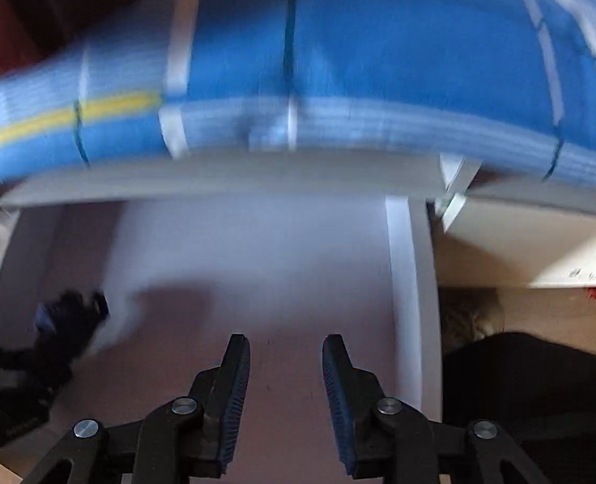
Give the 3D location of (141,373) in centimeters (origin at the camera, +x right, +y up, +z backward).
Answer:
(-15.4, -12.9, -27.7)

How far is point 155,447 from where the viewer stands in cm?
5.8

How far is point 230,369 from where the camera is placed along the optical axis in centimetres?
9.5

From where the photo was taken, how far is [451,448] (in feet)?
0.208

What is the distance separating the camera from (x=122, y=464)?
0.059 m

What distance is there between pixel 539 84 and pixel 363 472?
175mm

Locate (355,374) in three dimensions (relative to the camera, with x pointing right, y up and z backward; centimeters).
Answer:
(1.8, -4.1, -9.4)

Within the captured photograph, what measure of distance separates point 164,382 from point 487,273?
37.1 cm

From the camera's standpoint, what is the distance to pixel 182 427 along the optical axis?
6.9 centimetres

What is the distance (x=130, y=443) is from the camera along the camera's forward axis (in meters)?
0.063

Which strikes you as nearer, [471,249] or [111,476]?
[111,476]

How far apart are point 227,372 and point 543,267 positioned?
0.395 metres

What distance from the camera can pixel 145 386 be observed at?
10.65 inches

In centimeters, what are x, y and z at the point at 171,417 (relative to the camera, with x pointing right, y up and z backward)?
(-3.2, -4.5, -7.0)

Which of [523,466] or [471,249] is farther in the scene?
[471,249]

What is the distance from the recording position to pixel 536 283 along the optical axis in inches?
14.18

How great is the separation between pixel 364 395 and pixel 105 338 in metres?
0.312

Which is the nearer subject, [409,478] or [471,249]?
[409,478]

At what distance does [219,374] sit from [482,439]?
3.06 inches

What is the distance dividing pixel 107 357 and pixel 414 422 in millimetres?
322

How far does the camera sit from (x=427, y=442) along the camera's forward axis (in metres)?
0.062
